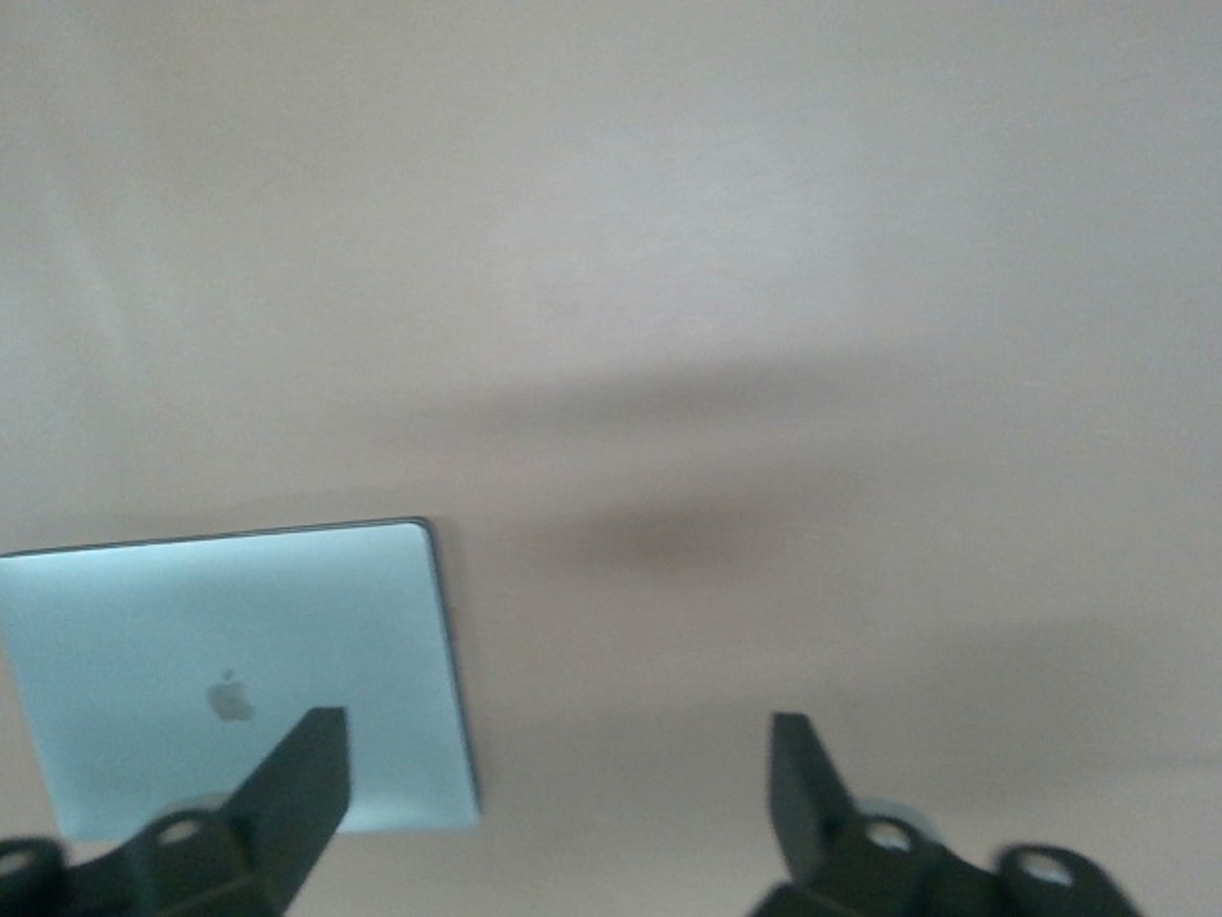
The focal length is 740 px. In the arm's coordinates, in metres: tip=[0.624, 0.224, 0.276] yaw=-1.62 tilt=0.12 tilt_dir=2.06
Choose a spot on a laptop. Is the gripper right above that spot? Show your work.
Laptop: pixel (167, 660)
Going straight down, the gripper lands at: (641, 479)
Gap right in the picture ~ -0.308 m
Gap up in the picture ~ -0.121 m
Picture right, in the arm's axes = (cos(yaw), sin(yaw)) = (cos(-1.62), sin(-1.62)) = (-0.049, -0.999)
Picture up, in the arm's axes = (-sin(yaw), cos(yaw)) = (0.999, -0.049)
Move = gap right * picture right + gap up * picture up = -0.308 * (-0.049, -0.999) + (-0.121) * (0.999, -0.049) = (-0.106, 0.314) m
New position = tip + move = (0.624, 0.224) + (-0.106, 0.314) = (0.518, 0.538) m
Distance to move = sqrt((-0.106)**2 + 0.314**2) = 0.331 m
Lined up (within 0.02 m)? 0.331 >= 0.02, so no
